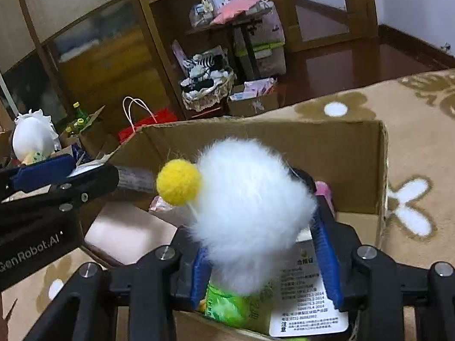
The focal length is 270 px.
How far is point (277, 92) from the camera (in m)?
1.24
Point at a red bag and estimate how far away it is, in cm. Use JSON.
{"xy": [164, 116], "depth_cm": 93.1}
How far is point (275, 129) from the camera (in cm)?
20.3
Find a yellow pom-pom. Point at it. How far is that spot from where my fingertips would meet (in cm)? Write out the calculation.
Where the fingertips would meet: pixel (268, 207), depth ~ 12.9 cm
Yellow pom-pom: pixel (178, 182), depth ~ 8.8 cm
Forward = object depth - fingertip depth = 8.8 - 12.9 = -4.1 cm
Right of the fingertips ~ -3.1 cm
Down from the fingertips ~ -2.0 cm
Straight-line distance = sqrt(forward**2 + right**2 + down**2) = sqrt((-4.1)**2 + (-3.1)**2 + (-2.0)**2) = 5.5 cm
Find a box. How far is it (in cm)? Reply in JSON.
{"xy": [346, 154], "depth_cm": 19.2}
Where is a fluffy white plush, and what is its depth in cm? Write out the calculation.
Location: (252, 209)
Opposite edges: (199, 191), (293, 246)
Size in pixels = sqrt((293 - 199)**2 + (246 - 191)**2) = 109 px
Real size ~ 4.1 cm
Distance = focal length * real size / size in pixels = 270 * 4.1 / 109 = 10.2 cm
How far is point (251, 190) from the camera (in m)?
0.10
